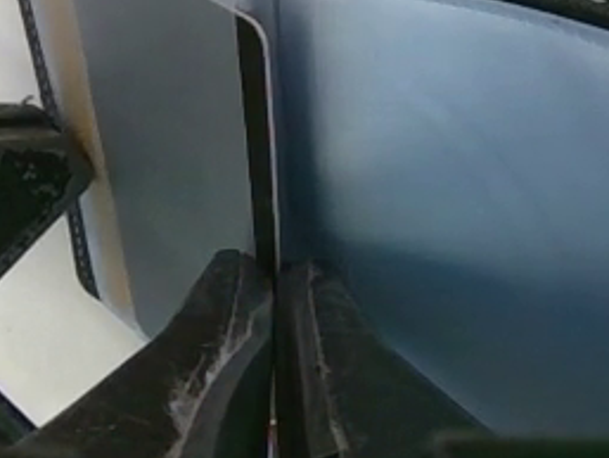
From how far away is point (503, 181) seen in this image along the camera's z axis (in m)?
0.12

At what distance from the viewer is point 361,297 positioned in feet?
0.49

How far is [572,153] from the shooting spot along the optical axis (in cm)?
11.2

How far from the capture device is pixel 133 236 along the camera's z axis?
0.19 metres

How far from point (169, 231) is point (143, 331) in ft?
0.12

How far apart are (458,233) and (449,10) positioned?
0.095 ft

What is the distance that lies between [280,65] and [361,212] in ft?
0.08

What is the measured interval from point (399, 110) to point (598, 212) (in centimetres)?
2.9

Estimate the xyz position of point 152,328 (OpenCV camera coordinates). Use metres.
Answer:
(-0.030, 0.019, 0.203)

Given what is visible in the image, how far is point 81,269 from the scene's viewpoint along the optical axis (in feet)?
0.73

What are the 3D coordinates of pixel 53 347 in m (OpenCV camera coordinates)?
(-0.067, 0.031, 0.276)

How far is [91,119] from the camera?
18.6cm

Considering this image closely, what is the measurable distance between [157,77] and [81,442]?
9.2 cm

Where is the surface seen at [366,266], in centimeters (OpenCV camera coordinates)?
(0.9, 0.5, 14.6)

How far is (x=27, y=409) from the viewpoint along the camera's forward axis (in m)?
0.32

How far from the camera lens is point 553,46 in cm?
10.8

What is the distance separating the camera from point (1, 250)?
0.18 metres
